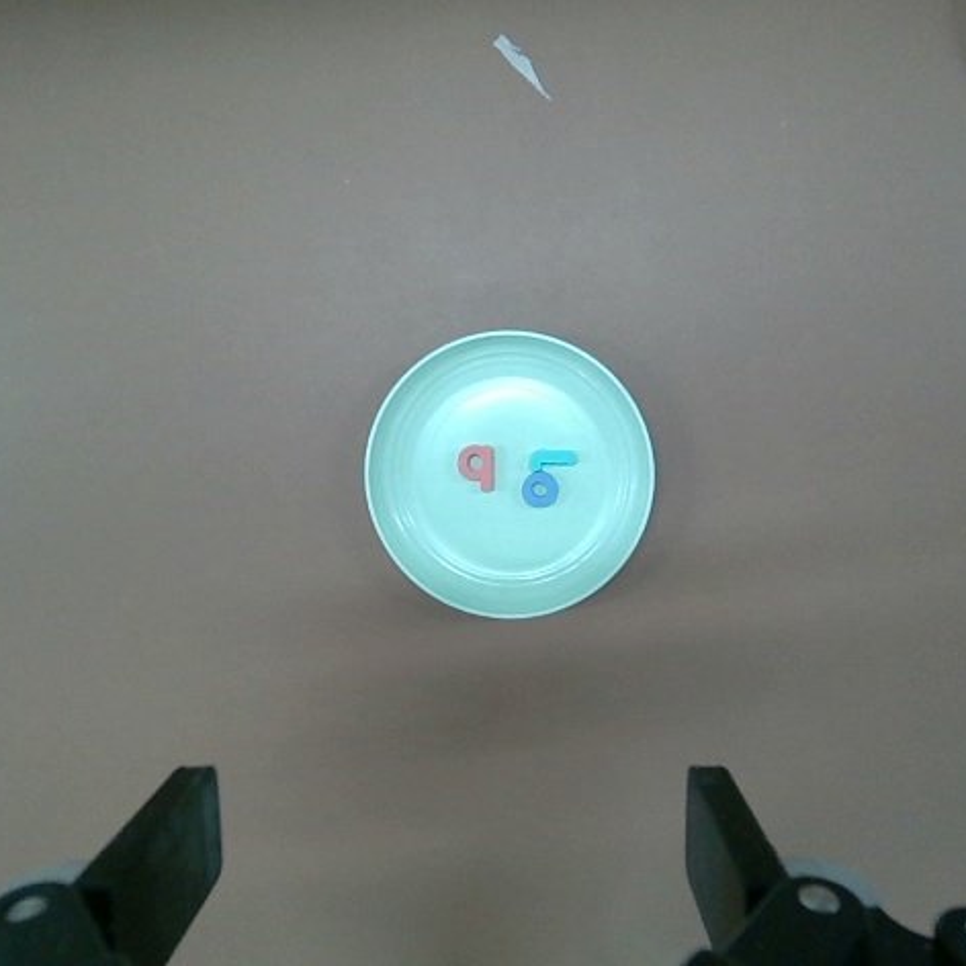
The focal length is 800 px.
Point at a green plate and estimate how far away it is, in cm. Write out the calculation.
Pixel: (510, 459)
Edge pixels: (365, 474), (653, 474)
Size in the image = 653 - 365 = 288 px
True size ≈ 19.7 cm
Distance = focal length · true size / size in the image = 800 · 19.7 / 288 = 54.7 cm
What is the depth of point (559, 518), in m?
0.561
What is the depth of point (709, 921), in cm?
13.3
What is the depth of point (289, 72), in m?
0.540
